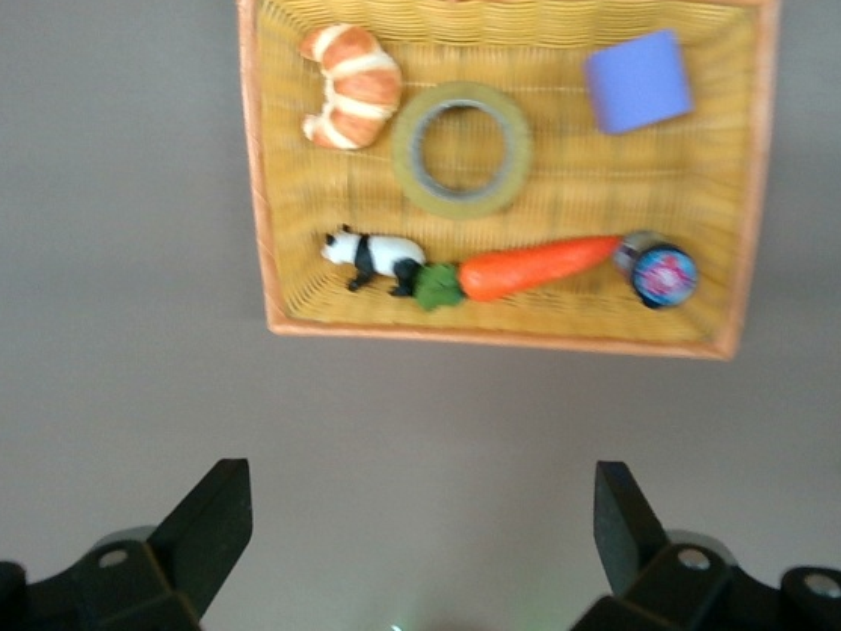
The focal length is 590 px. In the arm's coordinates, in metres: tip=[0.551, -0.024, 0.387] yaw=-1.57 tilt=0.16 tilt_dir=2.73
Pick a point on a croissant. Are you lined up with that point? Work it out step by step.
Croissant: at (361, 88)
Going straight down, the gripper lands at: (474, 247)
Offset right in the picture: about -0.085 m
Offset up in the picture: about 0.138 m
Picture right, in the arm's axes = (cos(yaw), sin(yaw)) = (cos(-1.57), sin(-1.57)) = (0.001, -1.000)
Picture up, in the arm's axes = (-sin(yaw), cos(yaw)) = (1.000, 0.001)
Move = offset right * picture right + offset up * picture up = -0.085 * (0.001, -1.000) + 0.138 * (1.000, 0.001) = (0.138, 0.085) m
Goal = tip + move = (0.551, -0.024) + (0.138, 0.085) = (0.689, 0.061) m
Distance to move = sqrt(0.138^2 + 0.085^2) = 0.162 m
Lined up (within 0.02 m)? 0.162 >= 0.02, so no
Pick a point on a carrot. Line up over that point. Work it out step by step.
Carrot: at (495, 275)
Going straight down, the gripper lands at: (474, 247)
Offset right in the picture: about 0.020 m
Offset up in the picture: about -0.019 m
Picture right, in the arm's axes = (cos(yaw), sin(yaw)) = (cos(-1.57), sin(-1.57)) = (0.001, -1.000)
Picture up, in the arm's axes = (-sin(yaw), cos(yaw)) = (1.000, 0.001)
Move = offset right * picture right + offset up * picture up = 0.020 * (0.001, -1.000) + (-0.019) * (1.000, 0.001) = (-0.019, -0.020) m
Goal = tip + move = (0.551, -0.024) + (-0.019, -0.020) = (0.532, -0.044) m
Distance to move = sqrt((-0.019)^2 + (-0.020)^2) = 0.028 m
Lined up before the move (within 0.02 m)? 0.028 >= 0.02, so no
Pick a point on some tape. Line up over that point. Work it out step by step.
Tape: at (443, 201)
Going straight down, the gripper lands at: (474, 247)
Offset right in the picture: about -0.023 m
Offset up in the picture: about 0.048 m
Picture right, in the arm's axes = (cos(yaw), sin(yaw)) = (cos(-1.57), sin(-1.57)) = (0.001, -1.000)
Picture up, in the arm's axes = (-sin(yaw), cos(yaw)) = (1.000, 0.001)
Move = offset right * picture right + offset up * picture up = -0.023 * (0.001, -1.000) + 0.048 * (1.000, 0.001) = (0.048, 0.023) m
Goal = tip + move = (0.551, -0.024) + (0.048, 0.023) = (0.599, -0.001) m
Distance to move = sqrt(0.048^2 + 0.023^2) = 0.053 m
Lined up before the move (within 0.02 m)? 0.053 >= 0.02, so no
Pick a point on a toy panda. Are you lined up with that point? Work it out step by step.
Toy panda: at (396, 257)
Going straight down, the gripper lands at: (474, 247)
Offset right in the picture: about -0.067 m
Offset up in the picture: about -0.003 m
Picture right, in the arm's axes = (cos(yaw), sin(yaw)) = (cos(-1.57), sin(-1.57)) = (0.001, -1.000)
Picture up, in the arm's axes = (-sin(yaw), cos(yaw)) = (1.000, 0.001)
Move = offset right * picture right + offset up * picture up = -0.067 * (0.001, -1.000) + (-0.003) * (1.000, 0.001) = (-0.003, 0.067) m
Goal = tip + move = (0.551, -0.024) + (-0.003, 0.067) = (0.548, 0.043) m
Distance to move = sqrt((-0.003)^2 + 0.067^2) = 0.067 m
Lined up (within 0.02 m)? 0.067 >= 0.02, so no
